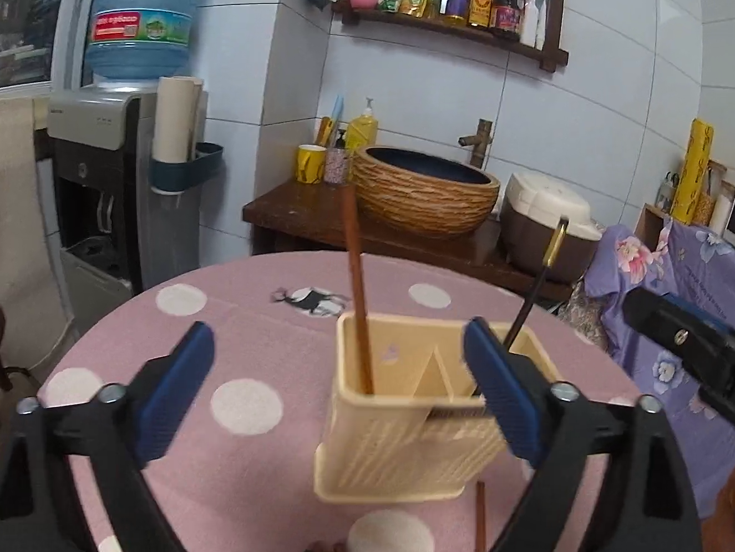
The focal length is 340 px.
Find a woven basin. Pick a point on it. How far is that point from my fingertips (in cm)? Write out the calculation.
Where the fingertips would meet: at (338, 317), depth: about 13.1 cm
Woven basin: at (422, 193), depth: about 69.1 cm
Forward = object depth - fingertip depth = 69.1 - 13.1 = 56.0 cm
Right of the fingertips: about 17.4 cm
Down from the fingertips: about -10.7 cm
Total distance = sqrt(forward^2 + right^2 + down^2) = sqrt(56.0^2 + 17.4^2 + (-10.7)^2) = 59.6 cm
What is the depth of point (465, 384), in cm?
22.9
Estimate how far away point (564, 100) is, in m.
0.889
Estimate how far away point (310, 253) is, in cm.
60.7
